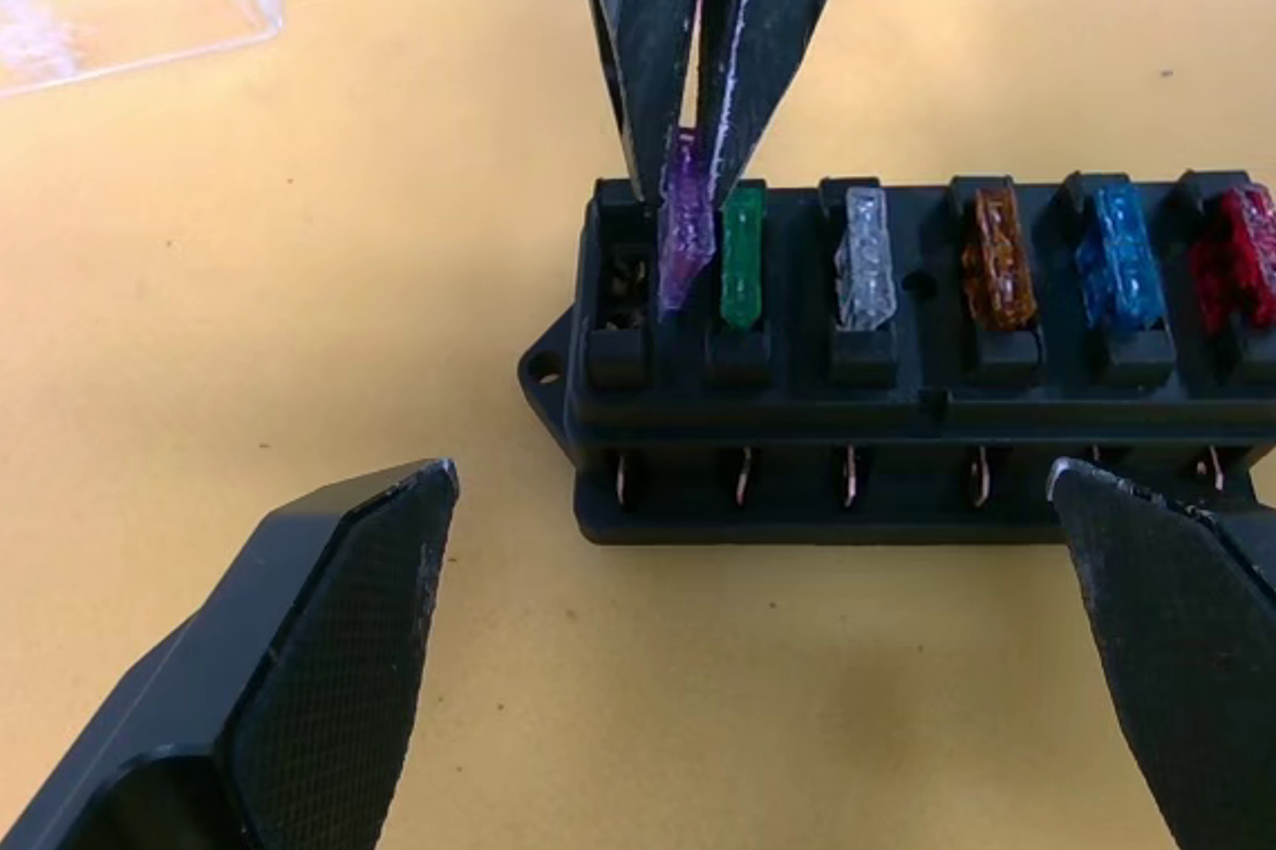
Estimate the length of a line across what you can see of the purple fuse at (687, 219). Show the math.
Physical span: about 2.1 cm
Edge pixels: (687, 128), (687, 300)
Span in the image = 300 - 128 = 172 px
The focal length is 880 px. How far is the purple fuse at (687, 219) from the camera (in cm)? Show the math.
Distance = focal length * physical span / span in the image = 880 * 2.1 / 172 = 10.7 cm
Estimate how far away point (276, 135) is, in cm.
17.1
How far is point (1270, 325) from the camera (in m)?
0.106
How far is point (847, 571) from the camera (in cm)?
12.6
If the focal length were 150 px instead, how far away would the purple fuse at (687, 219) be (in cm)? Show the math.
Distance = focal length * physical span / span in the image = 150 * 2.1 / 172 = 1.8 cm
